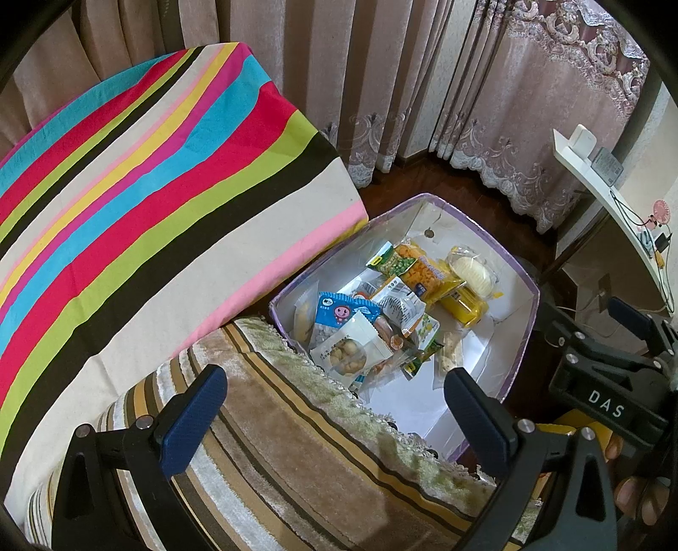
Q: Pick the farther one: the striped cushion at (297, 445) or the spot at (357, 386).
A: the spot at (357, 386)
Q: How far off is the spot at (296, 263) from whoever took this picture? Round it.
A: roughly 0.24 m
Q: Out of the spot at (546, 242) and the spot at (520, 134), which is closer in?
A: the spot at (520, 134)
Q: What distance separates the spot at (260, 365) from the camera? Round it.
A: roughly 0.15 m
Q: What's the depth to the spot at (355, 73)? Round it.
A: roughly 0.63 m
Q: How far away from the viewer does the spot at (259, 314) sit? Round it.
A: roughly 0.24 m
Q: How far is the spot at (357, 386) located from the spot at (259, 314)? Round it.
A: roughly 0.15 m
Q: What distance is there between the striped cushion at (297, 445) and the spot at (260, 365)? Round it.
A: roughly 0.06 m
